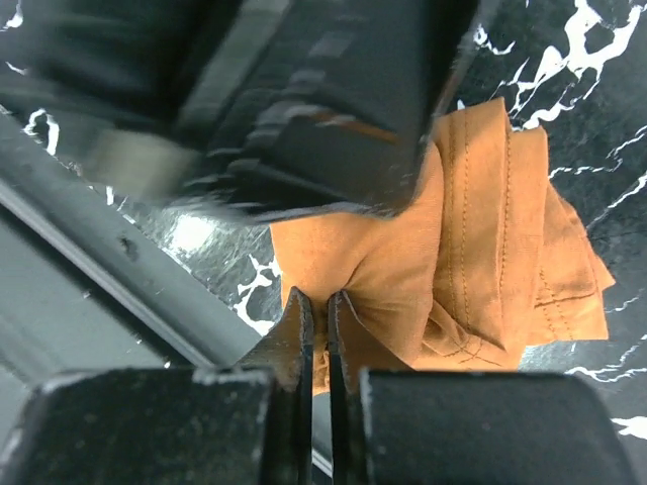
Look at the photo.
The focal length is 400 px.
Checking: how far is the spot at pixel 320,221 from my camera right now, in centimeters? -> 12.1
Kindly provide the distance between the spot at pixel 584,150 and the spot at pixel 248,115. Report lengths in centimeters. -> 14.2
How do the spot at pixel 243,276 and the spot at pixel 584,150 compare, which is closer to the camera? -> spot at pixel 584,150
